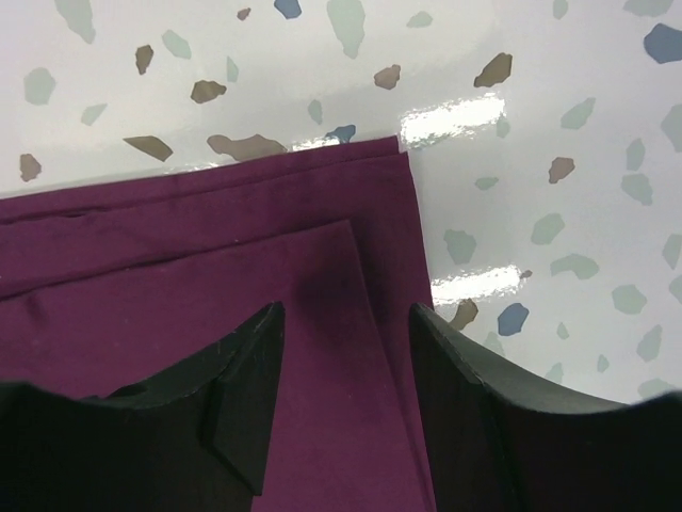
Query: Let me know the depth of the spot at pixel (378, 440). I need it in cm. Answer in JSON.
Result: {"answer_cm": 19.7}
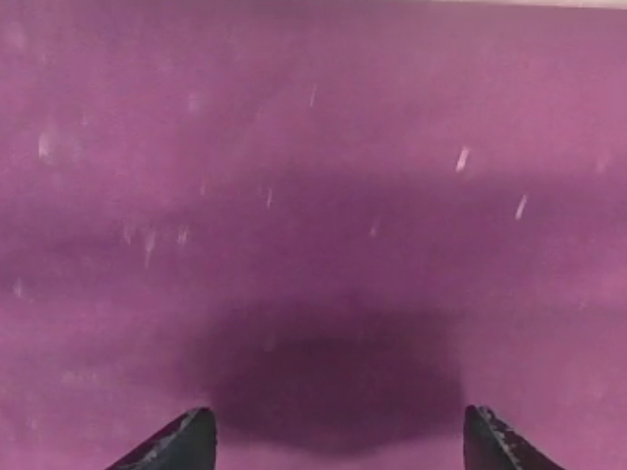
Query: Let me know the depth of the spot at pixel (26, 309). I need it in cm. Answer in JSON.
Result: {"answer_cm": 14.8}
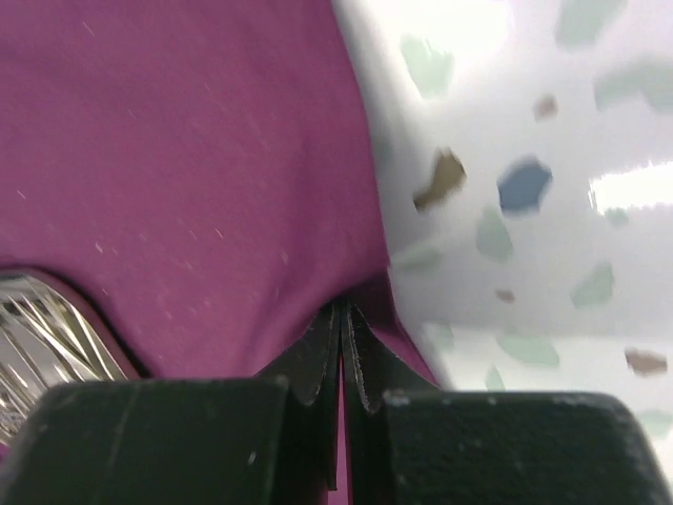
Query: Let me know the depth of the spot at pixel (110, 42). I need it in cm. Answer in JSON.
Result: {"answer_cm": 12.8}
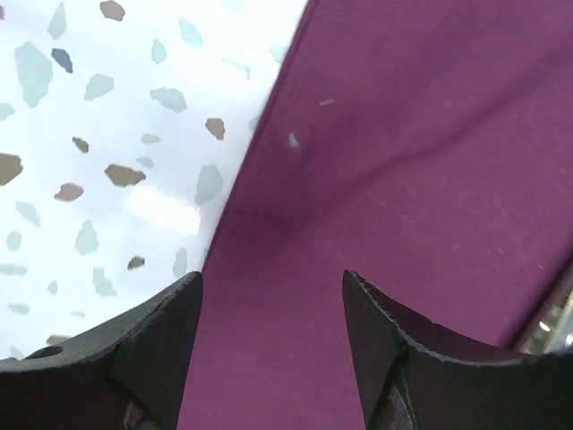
Query: Let me know the depth of the spot at pixel (118, 184). I need it in cm. Answer in JSON.
Result: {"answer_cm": 17.5}
